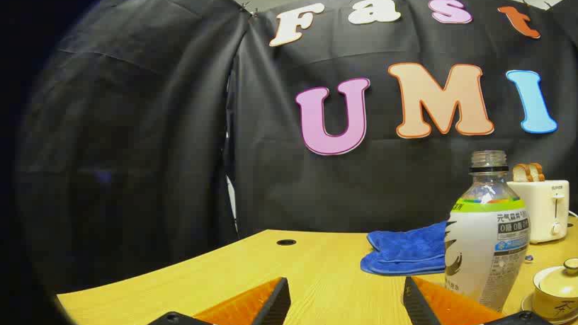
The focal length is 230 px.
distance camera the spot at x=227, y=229 ~916 mm
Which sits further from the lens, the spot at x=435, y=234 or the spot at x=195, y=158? the spot at x=195, y=158
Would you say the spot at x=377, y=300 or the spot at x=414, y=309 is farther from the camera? the spot at x=377, y=300
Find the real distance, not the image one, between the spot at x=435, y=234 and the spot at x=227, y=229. ~799 mm
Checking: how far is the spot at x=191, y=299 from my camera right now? ~291 mm
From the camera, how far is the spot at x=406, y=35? ~675 mm
